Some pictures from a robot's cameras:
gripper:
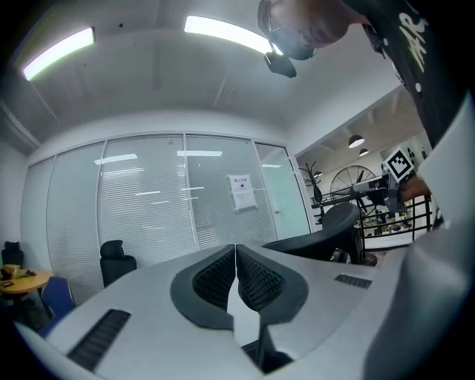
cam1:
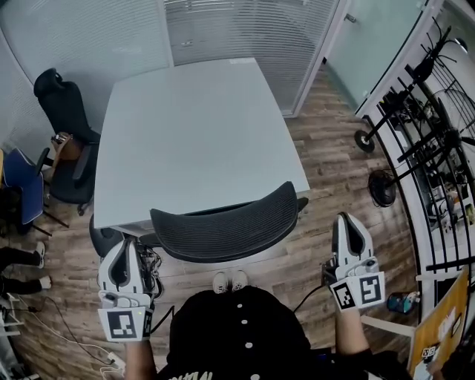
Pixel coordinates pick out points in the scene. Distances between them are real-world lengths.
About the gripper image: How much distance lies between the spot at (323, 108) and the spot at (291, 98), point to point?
I'd say 2.7ft.
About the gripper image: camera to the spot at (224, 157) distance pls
The camera is 4.6ft from the spot at (224, 157).
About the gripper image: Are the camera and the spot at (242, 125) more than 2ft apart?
yep
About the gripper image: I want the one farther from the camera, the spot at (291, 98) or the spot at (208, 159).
It's the spot at (291, 98).
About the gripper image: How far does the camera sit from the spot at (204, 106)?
The depth is 4.9ft.
